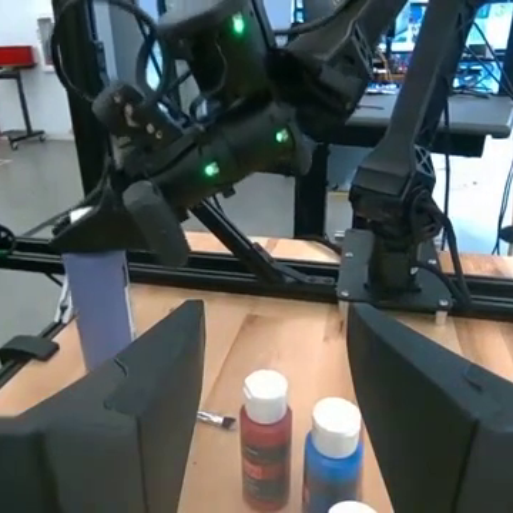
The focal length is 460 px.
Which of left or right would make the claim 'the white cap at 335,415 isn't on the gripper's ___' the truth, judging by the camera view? left
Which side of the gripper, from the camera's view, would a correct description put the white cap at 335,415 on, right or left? right
